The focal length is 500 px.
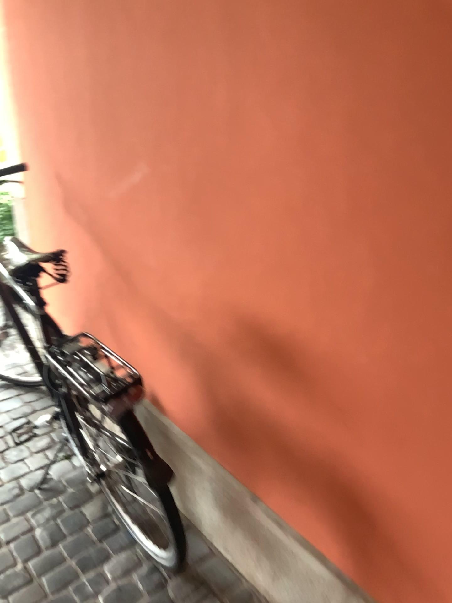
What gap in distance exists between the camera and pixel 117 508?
176cm

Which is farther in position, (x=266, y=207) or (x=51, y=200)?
(x=51, y=200)

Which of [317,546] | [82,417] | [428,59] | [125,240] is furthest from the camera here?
[125,240]

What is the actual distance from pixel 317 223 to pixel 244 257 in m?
0.26

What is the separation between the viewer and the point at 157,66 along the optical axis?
1.35 metres

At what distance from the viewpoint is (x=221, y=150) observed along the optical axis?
124 centimetres

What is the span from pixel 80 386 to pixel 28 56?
139cm

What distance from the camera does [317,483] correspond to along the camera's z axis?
124cm

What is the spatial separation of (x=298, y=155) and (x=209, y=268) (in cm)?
45

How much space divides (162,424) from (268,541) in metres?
0.56

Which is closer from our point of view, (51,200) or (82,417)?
(82,417)

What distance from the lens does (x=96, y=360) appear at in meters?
1.48

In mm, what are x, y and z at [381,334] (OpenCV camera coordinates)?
(307, 78, 992)

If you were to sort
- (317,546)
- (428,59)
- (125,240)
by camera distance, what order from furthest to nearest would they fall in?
(125,240)
(317,546)
(428,59)

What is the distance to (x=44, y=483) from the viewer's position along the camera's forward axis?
1.94 m

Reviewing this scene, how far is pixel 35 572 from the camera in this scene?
1.61 metres

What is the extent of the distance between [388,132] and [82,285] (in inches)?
60.2

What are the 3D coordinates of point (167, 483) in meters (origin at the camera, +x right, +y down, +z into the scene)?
(-0.20, 0.66, 1.76)

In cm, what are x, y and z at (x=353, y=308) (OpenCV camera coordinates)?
(26, 3, 103)

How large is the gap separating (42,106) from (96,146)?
1.58 ft

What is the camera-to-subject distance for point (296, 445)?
1.27 m

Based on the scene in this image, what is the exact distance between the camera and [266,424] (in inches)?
53.3

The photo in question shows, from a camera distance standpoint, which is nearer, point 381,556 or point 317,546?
point 381,556
